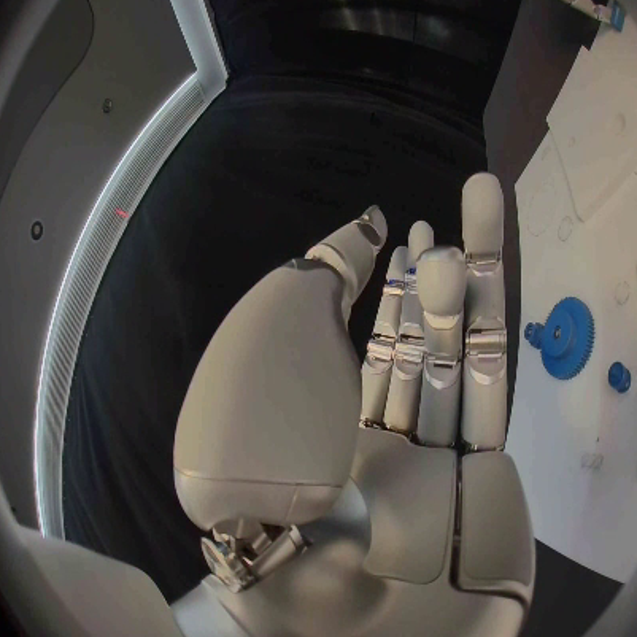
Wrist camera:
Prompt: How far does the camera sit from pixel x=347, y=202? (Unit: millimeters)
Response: approximately 675 millimeters

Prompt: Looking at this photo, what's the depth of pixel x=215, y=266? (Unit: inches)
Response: approximately 28.4 inches

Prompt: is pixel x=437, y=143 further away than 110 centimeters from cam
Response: no

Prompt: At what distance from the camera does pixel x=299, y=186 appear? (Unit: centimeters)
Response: approximately 72.9 centimeters

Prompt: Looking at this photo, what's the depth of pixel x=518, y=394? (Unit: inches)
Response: approximately 7.4 inches

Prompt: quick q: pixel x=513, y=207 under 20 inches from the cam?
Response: yes

